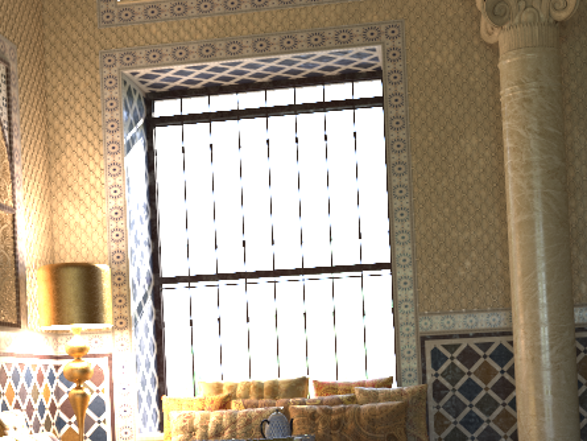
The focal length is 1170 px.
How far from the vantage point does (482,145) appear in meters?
12.2

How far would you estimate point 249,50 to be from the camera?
12.7 meters

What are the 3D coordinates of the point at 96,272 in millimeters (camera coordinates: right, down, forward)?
(-1954, 516, 11583)

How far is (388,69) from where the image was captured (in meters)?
12.4

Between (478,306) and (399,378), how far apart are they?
108 cm

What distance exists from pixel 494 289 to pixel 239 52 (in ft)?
12.0

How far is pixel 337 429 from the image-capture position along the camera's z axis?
11.2 meters

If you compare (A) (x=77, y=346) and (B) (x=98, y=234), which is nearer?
(A) (x=77, y=346)

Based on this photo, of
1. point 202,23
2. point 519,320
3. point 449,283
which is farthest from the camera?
point 202,23

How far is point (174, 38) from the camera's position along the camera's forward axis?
12.8m

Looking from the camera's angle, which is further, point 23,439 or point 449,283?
point 449,283

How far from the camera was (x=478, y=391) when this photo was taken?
1182cm

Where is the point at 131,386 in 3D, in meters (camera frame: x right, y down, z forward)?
(-1.74, 1.77, 12.37)

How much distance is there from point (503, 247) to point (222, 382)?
10.5 ft

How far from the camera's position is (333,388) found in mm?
11869

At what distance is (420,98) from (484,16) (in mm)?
1289

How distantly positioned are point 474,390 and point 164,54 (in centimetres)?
485

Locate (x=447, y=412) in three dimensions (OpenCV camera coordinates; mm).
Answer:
(1578, 1955, 11838)

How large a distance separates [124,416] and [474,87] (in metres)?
5.00

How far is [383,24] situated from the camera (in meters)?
12.5

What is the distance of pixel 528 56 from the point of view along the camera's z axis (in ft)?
37.0

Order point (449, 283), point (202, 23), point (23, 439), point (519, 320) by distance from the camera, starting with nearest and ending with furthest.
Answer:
point (23, 439) < point (519, 320) < point (449, 283) < point (202, 23)

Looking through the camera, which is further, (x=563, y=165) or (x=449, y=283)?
(x=449, y=283)
